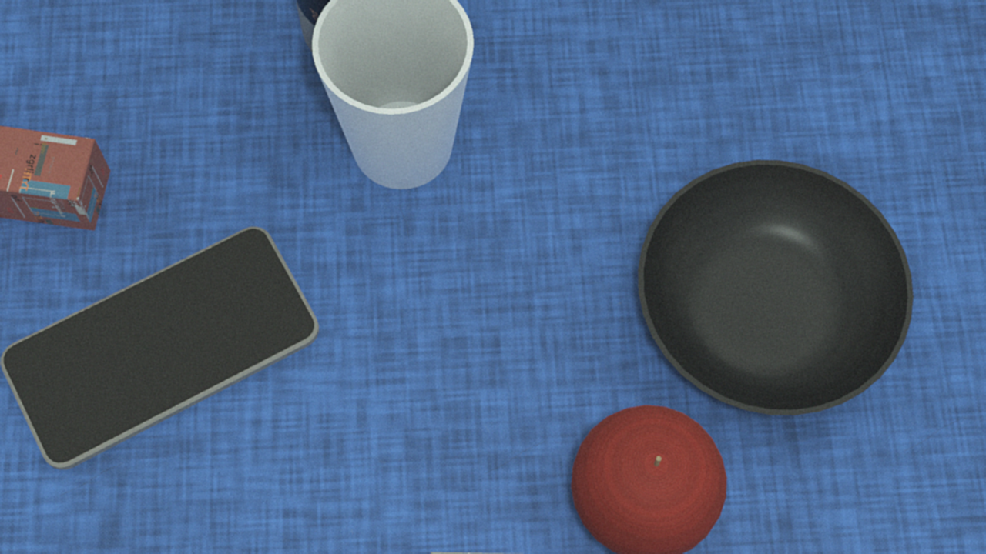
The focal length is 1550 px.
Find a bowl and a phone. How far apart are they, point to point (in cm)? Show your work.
Bowl: pixel (775, 287), depth: about 86.2 cm
Phone: pixel (158, 347), depth: about 84.0 cm
Difference in the image plane: about 34.0 cm
Depth difference = 86.2 - 84.0 = 2.2 cm
Straight-line distance = sqrt(difference in the image plane^2 + depth difference^2) = sqrt(34.0^2 + 2.2^2) = 34.1 cm
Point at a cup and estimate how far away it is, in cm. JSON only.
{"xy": [395, 75], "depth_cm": 88.0}
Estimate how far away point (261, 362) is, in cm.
83.8
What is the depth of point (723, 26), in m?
0.93
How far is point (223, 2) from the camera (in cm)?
93.1
